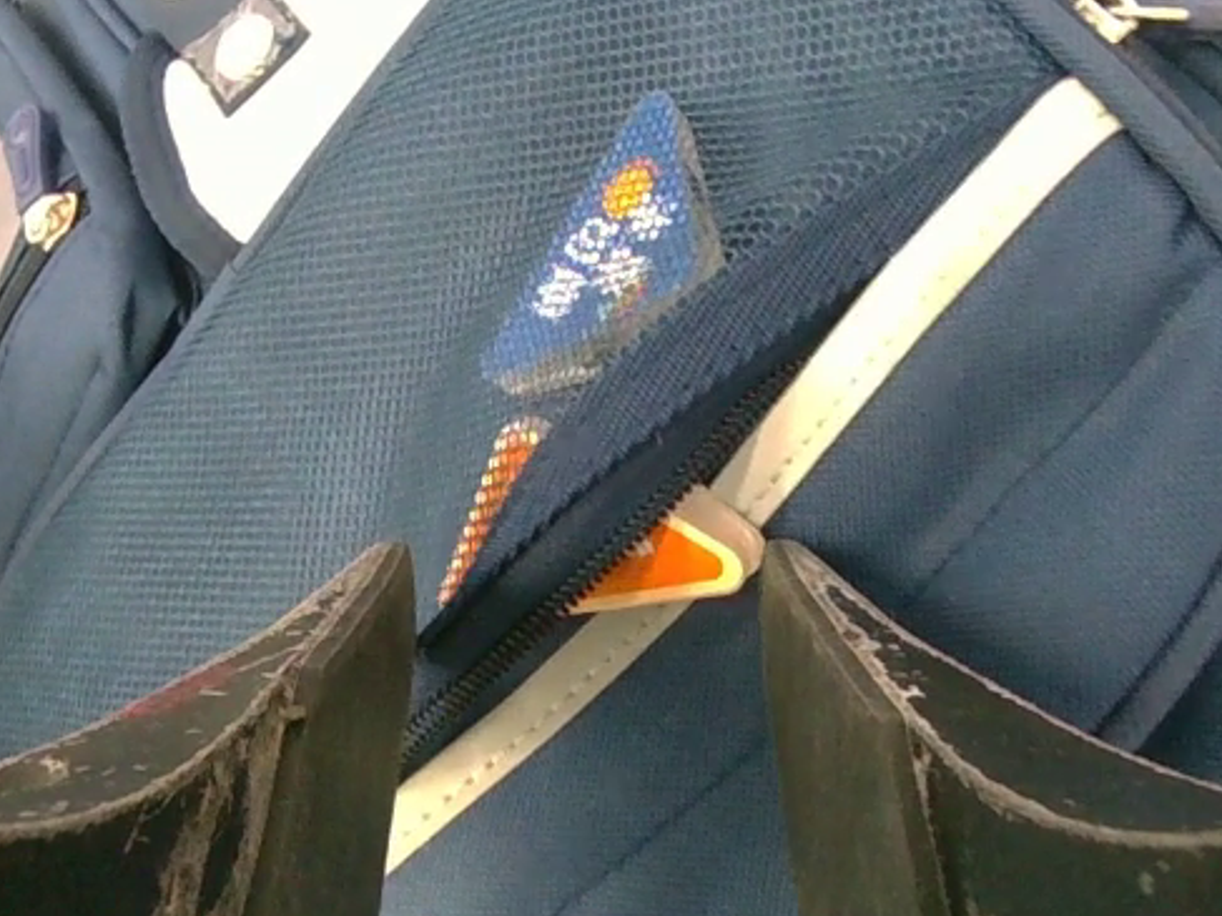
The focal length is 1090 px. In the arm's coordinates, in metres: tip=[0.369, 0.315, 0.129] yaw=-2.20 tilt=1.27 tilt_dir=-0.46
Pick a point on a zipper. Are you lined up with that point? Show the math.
Zipper: at (51, 204)
Where the gripper would land, going straight down: (589, 563)
Gap right in the image ~ -0.130 m
Gap up in the image ~ 0.091 m
Image right, in the arm's axes = (cos(yaw), sin(yaw)) = (cos(-2.20), sin(-2.20)) = (-0.589, -0.808)
Image up, in the arm's axes = (-sin(yaw), cos(yaw)) = (0.808, -0.589)
Move = gap right * image right + gap up * image up = -0.130 * (-0.589, -0.808) + 0.091 * (0.808, -0.589) = (0.150, 0.051) m
Target = tip + move = (0.369, 0.315) + (0.150, 0.051) = (0.519, 0.366) m
Distance to move = sqrt(0.150**2 + 0.051**2) = 0.158 m
Lined up (within 0.02 m)? 0.158 >= 0.02, so no
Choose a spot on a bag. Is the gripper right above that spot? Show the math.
Bag: at (894, 212)
Where the gripper would land, going straight down: (589, 563)
Gap right in the image ~ 0.048 m
Gap up in the image ~ 0.036 m
Image right, in the arm's axes = (cos(yaw), sin(yaw)) = (cos(-2.20), sin(-2.20)) = (-0.589, -0.808)
Image up, in the arm's axes = (-sin(yaw), cos(yaw)) = (0.808, -0.589)
Move = gap right * image right + gap up * image up = 0.048 * (-0.589, -0.808) + 0.036 * (0.808, -0.589) = (0.001, -0.060) m
Target = tip + move = (0.369, 0.315) + (0.001, -0.060) = (0.370, 0.255) m
Distance to move = sqrt(0.001**2 + (-0.060)**2) = 0.060 m
Lined up (within 0.02 m)? 0.060 >= 0.02, so no
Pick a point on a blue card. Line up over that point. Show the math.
Blue card: at (636, 249)
Where the gripper would land, going straight down: (589, 563)
Gap right in the image ~ 0.011 m
Gap up in the image ~ 0.043 m
Image right, in the arm's axes = (cos(yaw), sin(yaw)) = (cos(-2.20), sin(-2.20)) = (-0.589, -0.808)
Image up, in the arm's axes = (-sin(yaw), cos(yaw)) = (0.808, -0.589)
Move = gap right * image right + gap up * image up = 0.011 * (-0.589, -0.808) + 0.043 * (0.808, -0.589) = (0.028, -0.034) m
Target = tip + move = (0.369, 0.315) + (0.028, -0.034) = (0.397, 0.281) m
Distance to move = sqrt(0.028**2 + (-0.034)**2) = 0.044 m
Lined up before moving (within 0.02 m)? 0.044 >= 0.02, so no
